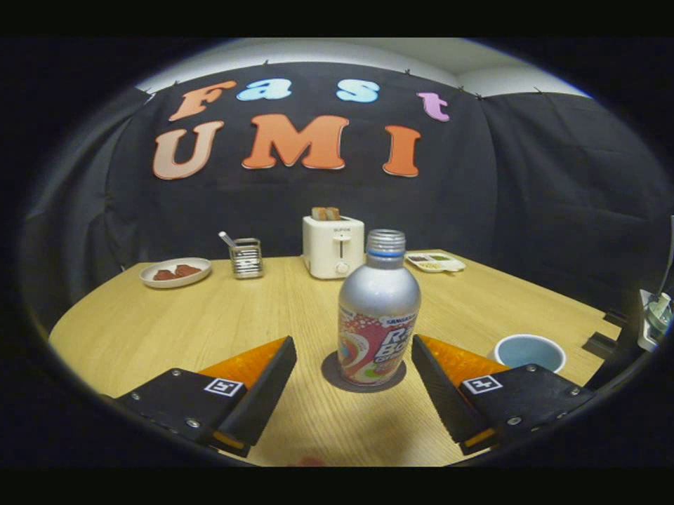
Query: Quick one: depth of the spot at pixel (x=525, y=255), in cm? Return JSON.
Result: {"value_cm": 79.1}
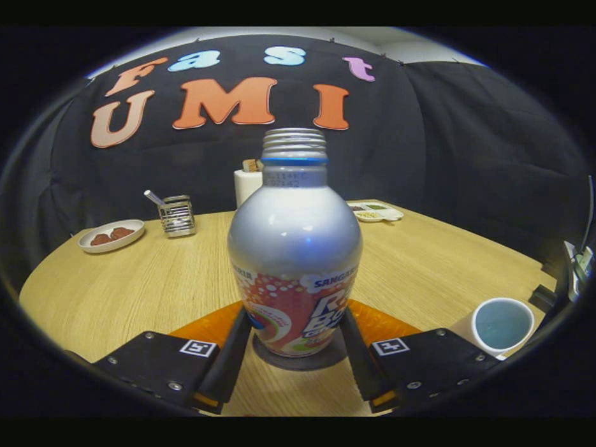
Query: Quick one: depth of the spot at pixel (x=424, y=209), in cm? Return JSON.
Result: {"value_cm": 93.0}
